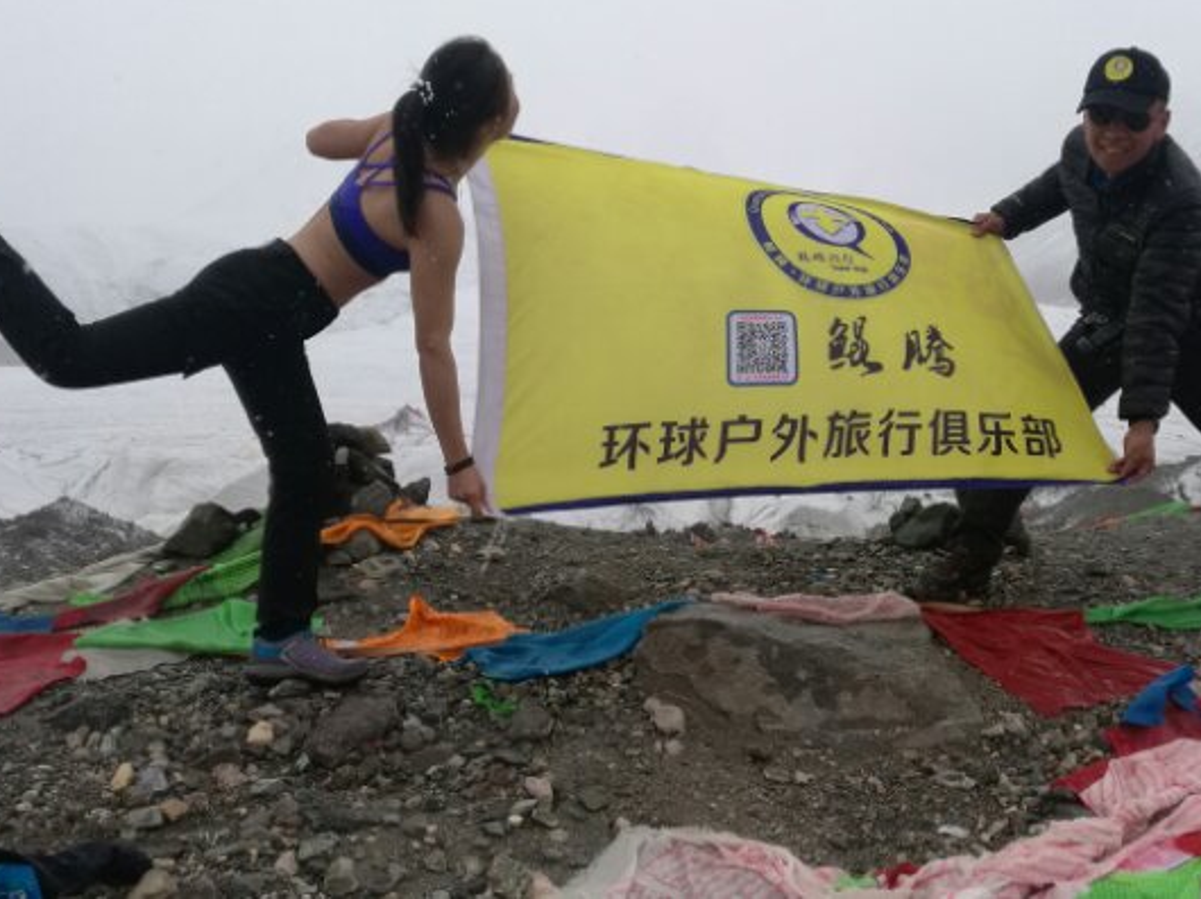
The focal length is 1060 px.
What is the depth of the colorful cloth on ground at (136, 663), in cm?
323.4
